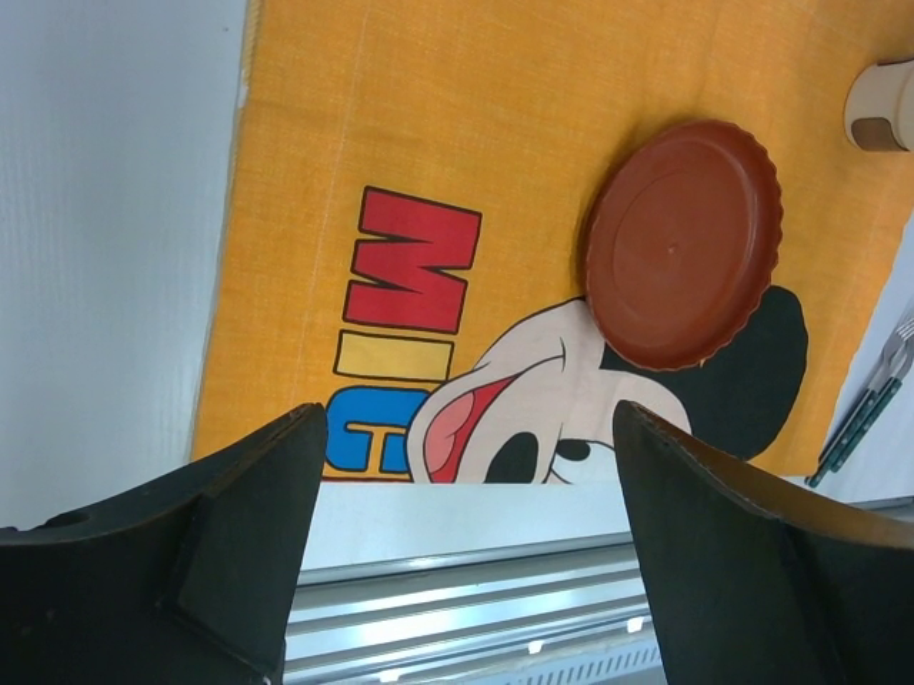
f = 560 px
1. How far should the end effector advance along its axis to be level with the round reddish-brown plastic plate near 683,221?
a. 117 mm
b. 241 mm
b
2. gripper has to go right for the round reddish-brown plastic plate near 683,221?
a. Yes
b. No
a
